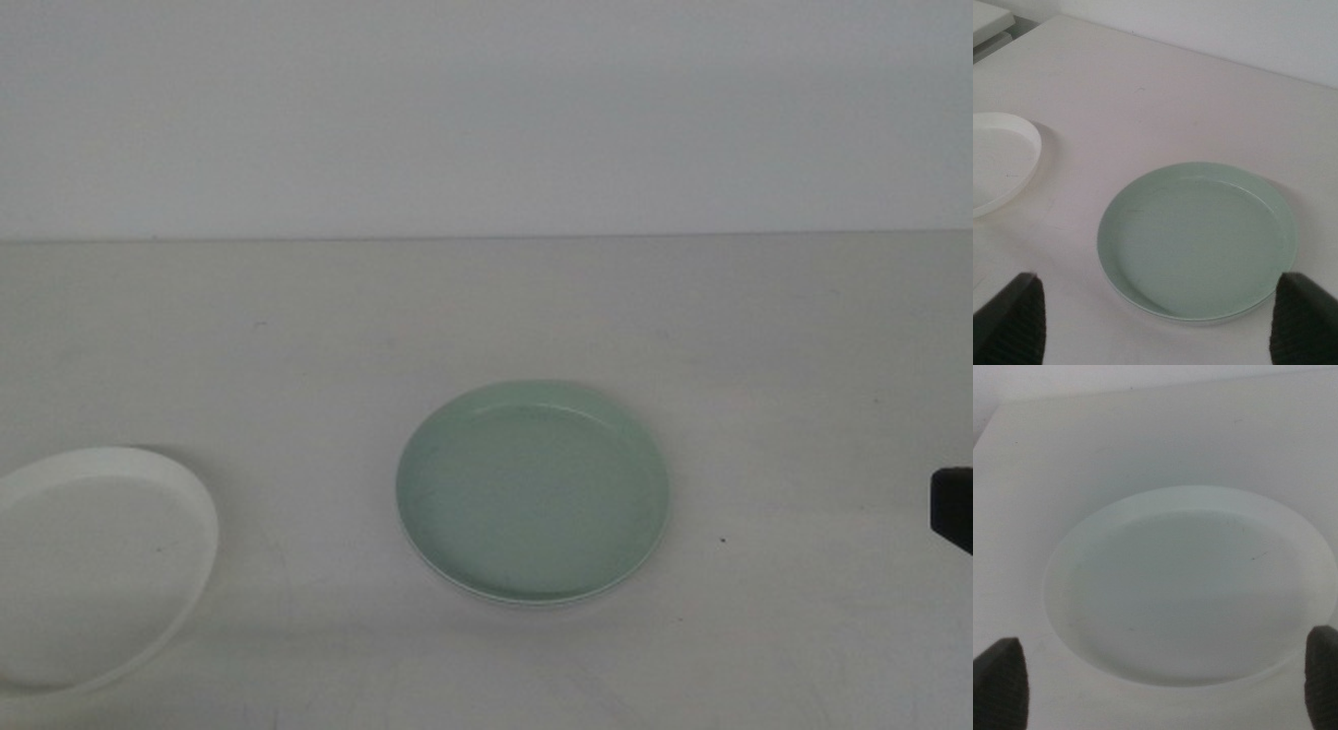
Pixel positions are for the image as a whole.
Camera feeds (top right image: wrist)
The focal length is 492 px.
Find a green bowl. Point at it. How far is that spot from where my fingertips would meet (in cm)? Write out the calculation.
Where the fingertips would meet: at (1162, 305), depth: about 11.9 cm
Green bowl: at (1197, 240), depth: about 47.5 cm
Ahead = object depth - fingertip depth = 47.5 - 11.9 = 35.6 cm
Right of the fingertips: about 5.4 cm
Down from the fingertips: about 3.2 cm
Total distance = sqrt(ahead^2 + right^2 + down^2) = sqrt(35.6^2 + 5.4^2 + 3.2^2) = 36.1 cm
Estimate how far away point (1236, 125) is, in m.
0.587
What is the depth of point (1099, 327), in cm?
42.6
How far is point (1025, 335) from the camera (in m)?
0.100
